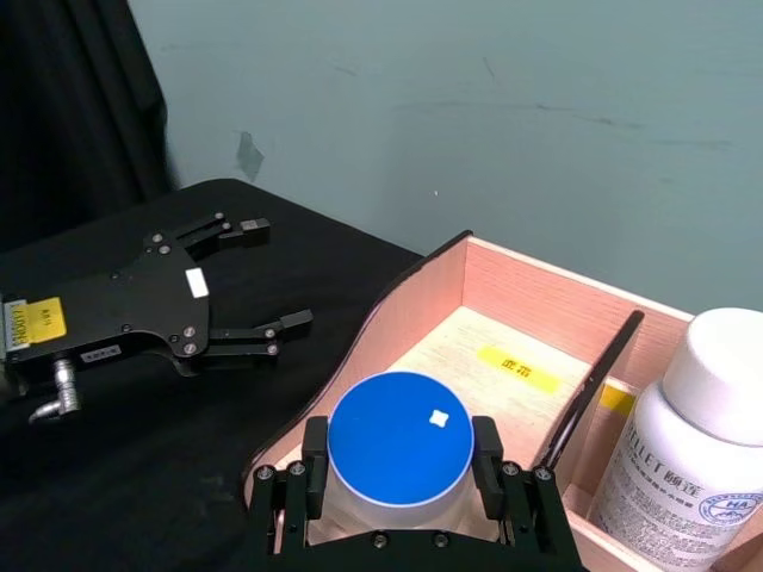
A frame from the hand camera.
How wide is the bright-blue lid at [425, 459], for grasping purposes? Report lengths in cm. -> 4.6
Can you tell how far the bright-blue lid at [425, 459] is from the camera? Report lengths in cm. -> 14.5
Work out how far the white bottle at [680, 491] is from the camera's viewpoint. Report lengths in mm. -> 148
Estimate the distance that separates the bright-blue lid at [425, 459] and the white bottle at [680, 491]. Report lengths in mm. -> 83
